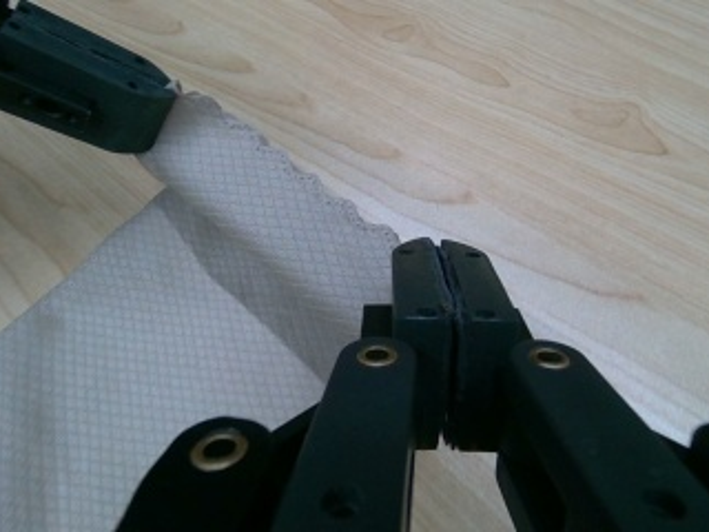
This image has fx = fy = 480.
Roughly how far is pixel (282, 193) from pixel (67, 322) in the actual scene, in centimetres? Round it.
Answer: 9 centimetres
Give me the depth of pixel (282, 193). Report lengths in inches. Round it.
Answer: 5 inches
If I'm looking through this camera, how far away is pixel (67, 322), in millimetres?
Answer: 165 millimetres
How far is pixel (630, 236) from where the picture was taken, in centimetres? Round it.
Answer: 16 centimetres
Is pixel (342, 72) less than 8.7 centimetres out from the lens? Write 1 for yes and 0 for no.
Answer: 0
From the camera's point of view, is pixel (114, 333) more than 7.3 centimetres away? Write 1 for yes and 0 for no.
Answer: 1
